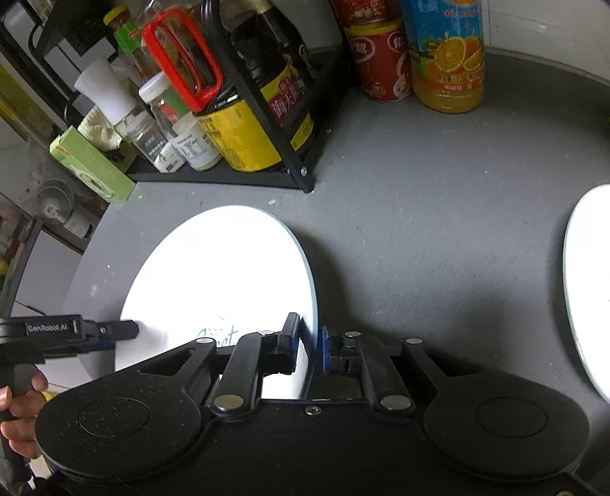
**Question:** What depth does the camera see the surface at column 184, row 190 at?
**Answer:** Around 36 cm

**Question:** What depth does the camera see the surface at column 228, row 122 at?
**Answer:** Around 22 cm

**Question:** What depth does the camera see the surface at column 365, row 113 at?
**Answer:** Around 30 cm

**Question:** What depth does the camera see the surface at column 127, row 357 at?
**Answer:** Around 19 cm

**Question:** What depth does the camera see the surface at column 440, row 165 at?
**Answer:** Around 24 cm

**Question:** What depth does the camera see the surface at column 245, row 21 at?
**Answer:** Around 17 cm

